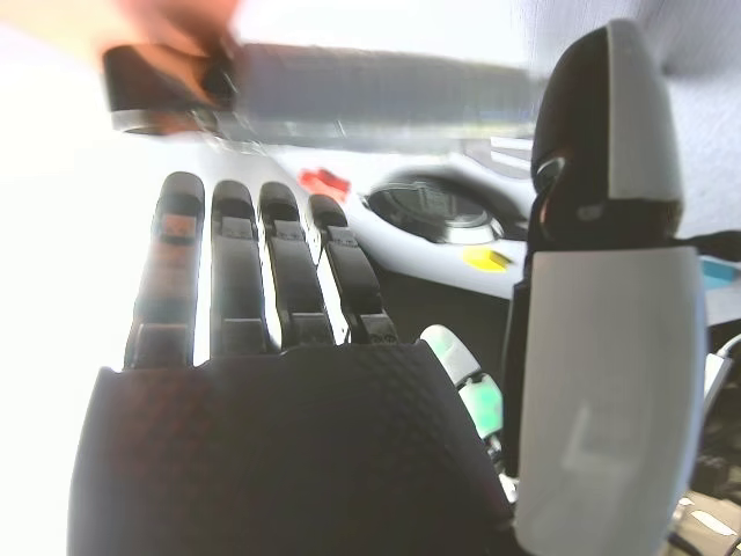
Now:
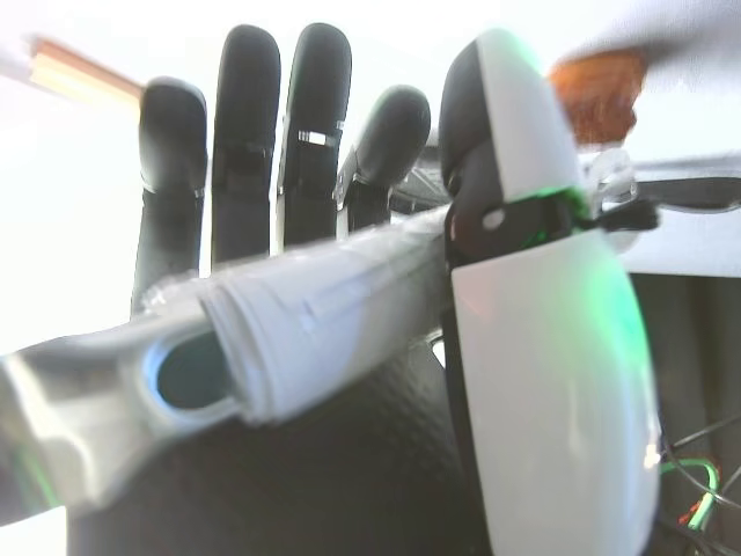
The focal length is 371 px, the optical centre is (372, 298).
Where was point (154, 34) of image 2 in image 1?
[318, 41]
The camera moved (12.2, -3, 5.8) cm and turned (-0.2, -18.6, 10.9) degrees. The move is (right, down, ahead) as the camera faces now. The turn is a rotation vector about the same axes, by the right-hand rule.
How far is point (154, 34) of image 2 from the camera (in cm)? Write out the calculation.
In image 1: (318, 41)
Lens distortion: too large to triangulate
Estimated depth ≈ 18.0 cm
